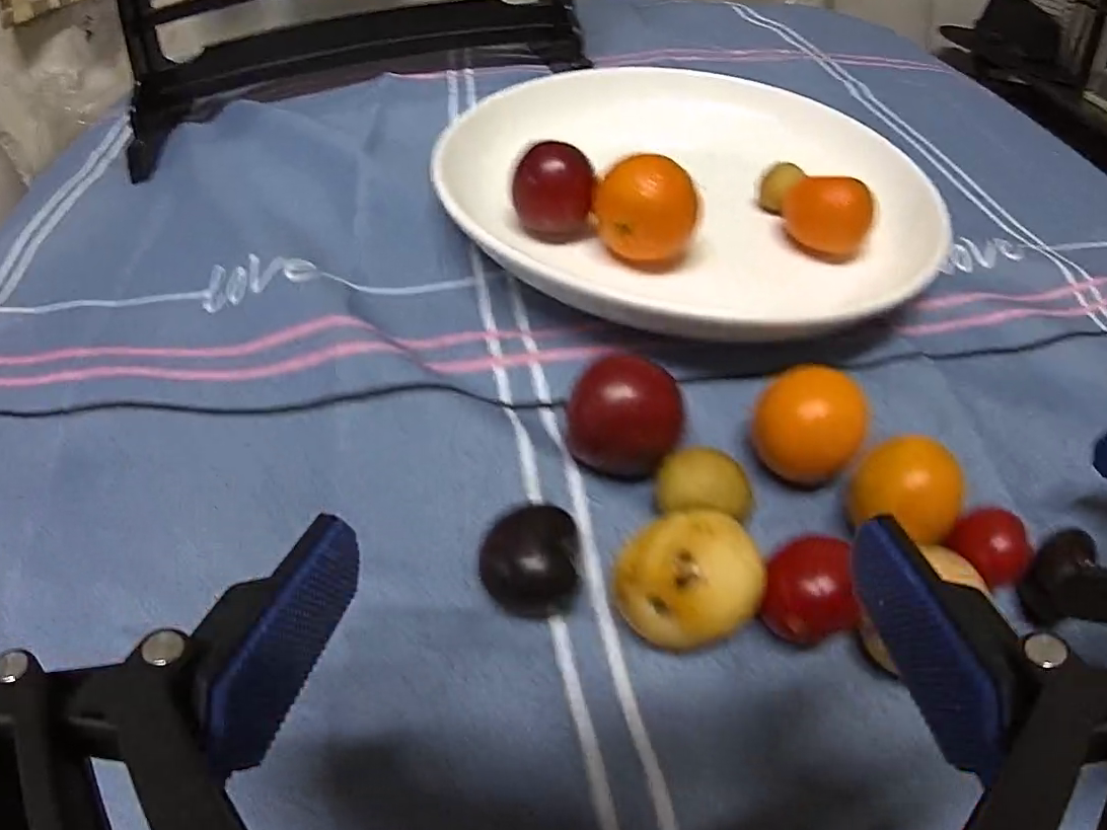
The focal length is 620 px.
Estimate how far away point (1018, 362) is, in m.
0.238
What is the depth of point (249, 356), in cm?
22.1
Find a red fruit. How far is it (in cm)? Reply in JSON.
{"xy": [628, 415], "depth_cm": 17.9}
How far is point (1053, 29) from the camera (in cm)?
91.4
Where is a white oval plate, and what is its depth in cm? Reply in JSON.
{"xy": [745, 282], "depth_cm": 26.3}
